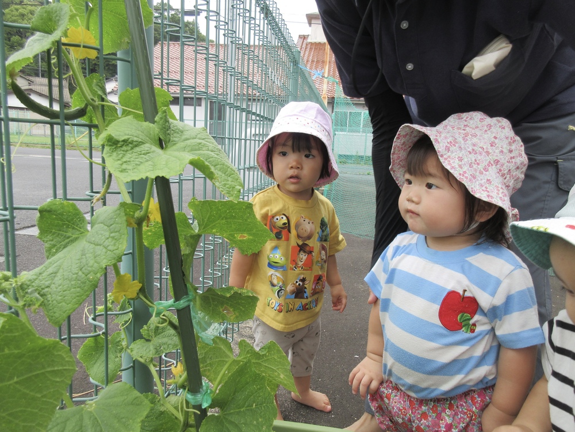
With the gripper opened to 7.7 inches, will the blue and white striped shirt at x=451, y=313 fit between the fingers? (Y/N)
N.

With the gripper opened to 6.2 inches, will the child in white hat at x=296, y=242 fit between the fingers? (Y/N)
N.

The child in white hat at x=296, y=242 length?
~30.3 inches.

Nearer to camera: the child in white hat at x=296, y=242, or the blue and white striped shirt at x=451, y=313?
The blue and white striped shirt.

